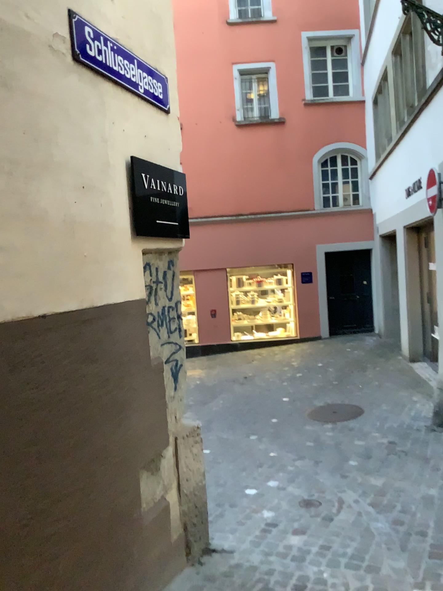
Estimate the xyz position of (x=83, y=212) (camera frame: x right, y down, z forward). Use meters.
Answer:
(-0.60, -0.33, 2.13)

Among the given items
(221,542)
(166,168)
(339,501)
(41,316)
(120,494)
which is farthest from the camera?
(339,501)

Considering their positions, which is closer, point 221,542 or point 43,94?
point 43,94

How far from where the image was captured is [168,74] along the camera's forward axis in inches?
117

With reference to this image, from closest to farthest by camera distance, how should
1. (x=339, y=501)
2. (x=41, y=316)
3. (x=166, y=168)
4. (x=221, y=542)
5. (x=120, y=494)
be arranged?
(x=41, y=316)
(x=120, y=494)
(x=166, y=168)
(x=221, y=542)
(x=339, y=501)

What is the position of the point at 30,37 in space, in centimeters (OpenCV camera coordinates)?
(-72, -96, 187)

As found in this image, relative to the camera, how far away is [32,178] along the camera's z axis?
1.83 metres

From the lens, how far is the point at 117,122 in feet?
7.92

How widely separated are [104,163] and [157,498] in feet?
5.75

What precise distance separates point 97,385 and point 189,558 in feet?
4.92

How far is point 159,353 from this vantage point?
108 inches

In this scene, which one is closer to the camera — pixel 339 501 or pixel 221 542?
pixel 221 542

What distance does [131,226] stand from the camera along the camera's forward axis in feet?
8.16

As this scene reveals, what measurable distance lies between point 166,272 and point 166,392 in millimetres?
685

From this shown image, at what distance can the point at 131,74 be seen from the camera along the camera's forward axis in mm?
2523

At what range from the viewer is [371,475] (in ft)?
13.8

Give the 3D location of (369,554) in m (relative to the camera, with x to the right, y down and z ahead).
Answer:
(0.90, 1.61, 2.99)

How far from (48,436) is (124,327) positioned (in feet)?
2.27

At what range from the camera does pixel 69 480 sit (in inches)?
76.6

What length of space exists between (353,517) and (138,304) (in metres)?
2.28

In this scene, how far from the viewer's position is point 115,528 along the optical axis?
87.5 inches

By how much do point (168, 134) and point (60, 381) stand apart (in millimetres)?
1638
